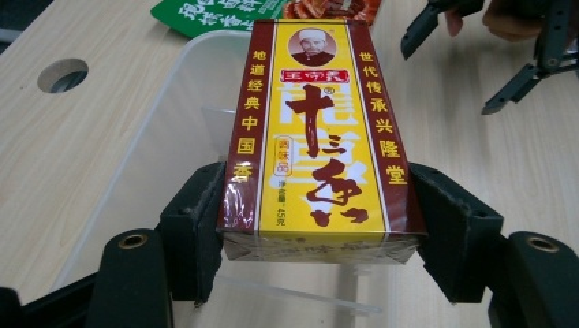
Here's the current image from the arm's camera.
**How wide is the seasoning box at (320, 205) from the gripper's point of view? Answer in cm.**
I'd estimate 5.1 centimetres.

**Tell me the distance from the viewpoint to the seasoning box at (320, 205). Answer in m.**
It's 0.076 metres away.

